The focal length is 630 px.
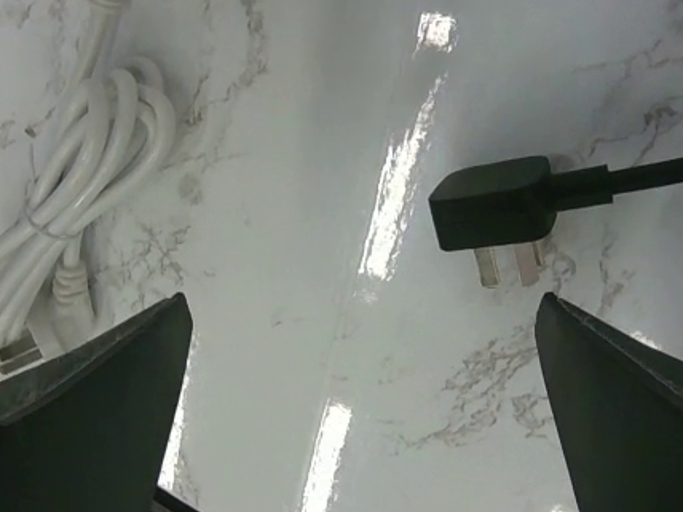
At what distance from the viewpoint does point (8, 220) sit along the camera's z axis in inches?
12.90

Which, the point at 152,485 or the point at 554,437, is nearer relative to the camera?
the point at 152,485

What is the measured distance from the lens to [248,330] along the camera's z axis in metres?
0.277

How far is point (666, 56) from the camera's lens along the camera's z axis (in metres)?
0.174

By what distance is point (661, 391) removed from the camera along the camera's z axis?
0.088 m

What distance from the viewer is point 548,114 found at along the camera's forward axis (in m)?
0.194

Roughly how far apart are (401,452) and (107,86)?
18.7 centimetres

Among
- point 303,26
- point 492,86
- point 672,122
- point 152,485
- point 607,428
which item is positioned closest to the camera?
point 607,428

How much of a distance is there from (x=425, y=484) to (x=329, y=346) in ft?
0.226

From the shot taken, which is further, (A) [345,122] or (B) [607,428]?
(A) [345,122]

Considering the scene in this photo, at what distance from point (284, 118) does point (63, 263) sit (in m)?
0.133

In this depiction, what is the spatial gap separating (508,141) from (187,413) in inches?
8.03

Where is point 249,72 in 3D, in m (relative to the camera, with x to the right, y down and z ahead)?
(-0.035, -0.070, 0.238)

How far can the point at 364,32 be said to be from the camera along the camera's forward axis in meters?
0.213

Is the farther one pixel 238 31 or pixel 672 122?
pixel 238 31

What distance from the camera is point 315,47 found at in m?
0.223

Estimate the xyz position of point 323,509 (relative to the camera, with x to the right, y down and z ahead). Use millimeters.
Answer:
(-8, 115, 289)

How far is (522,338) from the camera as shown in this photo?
22.1 centimetres

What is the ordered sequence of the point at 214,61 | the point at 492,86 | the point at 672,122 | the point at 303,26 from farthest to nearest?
1. the point at 214,61
2. the point at 303,26
3. the point at 492,86
4. the point at 672,122

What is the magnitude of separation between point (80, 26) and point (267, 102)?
0.099 metres

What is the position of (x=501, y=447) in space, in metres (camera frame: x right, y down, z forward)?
(0.061, 0.073, 0.238)

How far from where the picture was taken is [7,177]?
1.044 feet

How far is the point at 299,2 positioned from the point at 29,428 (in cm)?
17.9
